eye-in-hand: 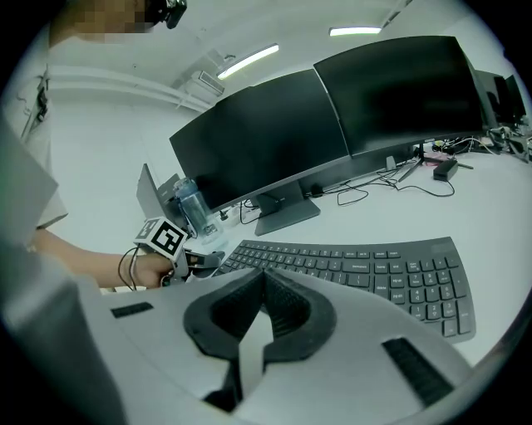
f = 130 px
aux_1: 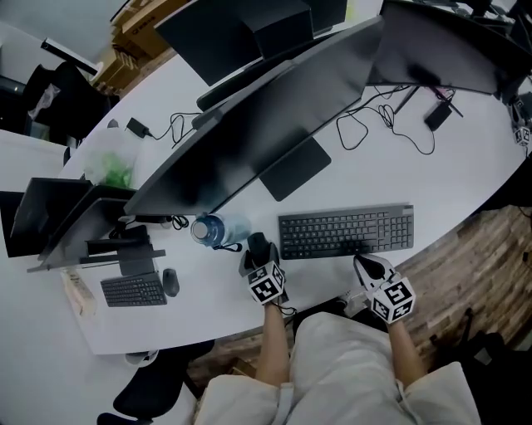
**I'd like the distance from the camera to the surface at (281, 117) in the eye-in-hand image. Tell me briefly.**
12.6 in.

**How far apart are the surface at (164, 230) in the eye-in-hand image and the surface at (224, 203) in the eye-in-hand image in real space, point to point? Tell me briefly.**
Just about 9.4 in.

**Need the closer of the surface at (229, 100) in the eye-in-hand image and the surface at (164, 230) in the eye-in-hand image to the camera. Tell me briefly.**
The surface at (164, 230) in the eye-in-hand image, it seems.

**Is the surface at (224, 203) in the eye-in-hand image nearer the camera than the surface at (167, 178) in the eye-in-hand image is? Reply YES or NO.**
YES.

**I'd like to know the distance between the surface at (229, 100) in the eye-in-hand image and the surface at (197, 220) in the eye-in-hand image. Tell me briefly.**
Around 15.0 in, point to point.

